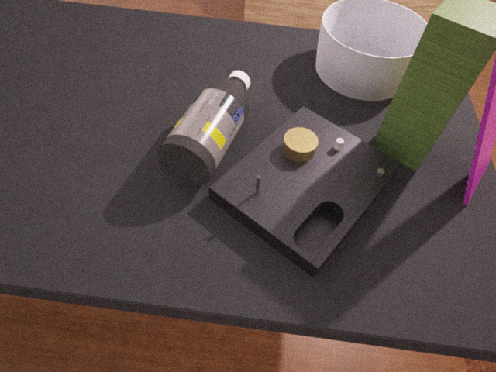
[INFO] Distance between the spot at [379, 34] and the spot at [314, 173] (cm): 33.0
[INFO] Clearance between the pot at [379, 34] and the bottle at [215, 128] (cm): 12.2
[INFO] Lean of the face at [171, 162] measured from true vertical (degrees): 0
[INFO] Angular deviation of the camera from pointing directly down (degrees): 37
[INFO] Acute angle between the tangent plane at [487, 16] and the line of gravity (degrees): 90
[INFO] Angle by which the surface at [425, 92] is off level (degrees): 90
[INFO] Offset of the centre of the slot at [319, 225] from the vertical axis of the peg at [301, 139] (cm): 10.8
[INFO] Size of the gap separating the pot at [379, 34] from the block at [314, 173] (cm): 8.3
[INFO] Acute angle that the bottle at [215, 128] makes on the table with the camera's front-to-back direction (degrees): 18
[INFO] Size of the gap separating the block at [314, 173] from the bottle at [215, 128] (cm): 0.6
